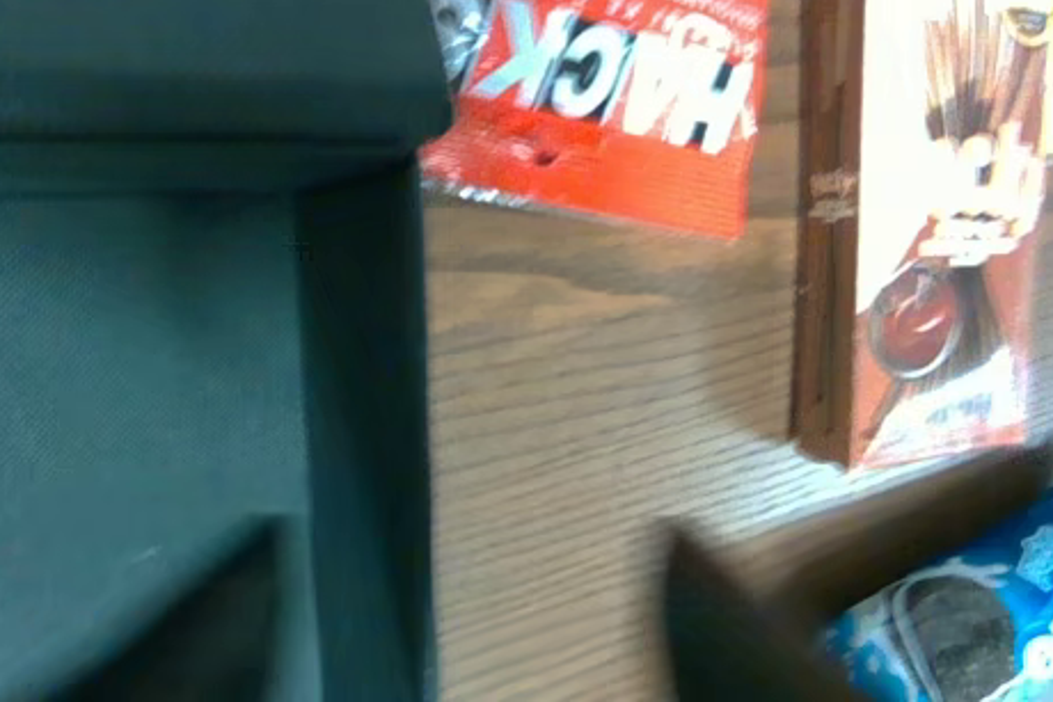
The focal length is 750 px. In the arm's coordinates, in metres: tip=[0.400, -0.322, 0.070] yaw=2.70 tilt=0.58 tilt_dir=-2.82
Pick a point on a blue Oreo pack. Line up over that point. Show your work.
Blue Oreo pack: at (971, 632)
Where the gripper would land: (314, 425)
Gap right in the picture ≈ 0.177 m
Gap up in the picture ≈ -0.068 m
Picture right, in the arm's axes = (cos(yaw), sin(yaw)) = (cos(2.70), sin(2.70)) = (-0.904, 0.427)
Picture up, in the arm's axes = (-sin(yaw), cos(yaw)) = (-0.427, -0.904)
Move = gap right × picture right + gap up × picture up = 0.177 × (-0.904, 0.427) + (-0.068) × (-0.427, -0.904) = (-0.131, 0.137) m
Goal = tip + move = (0.400, -0.322) + (-0.131, 0.137) = (0.269, -0.185) m
Distance to move = √((-0.131)² + 0.137²) = 0.190 m
Lined up before moving (within 0.02 m)? 0.190 ≥ 0.02, so no
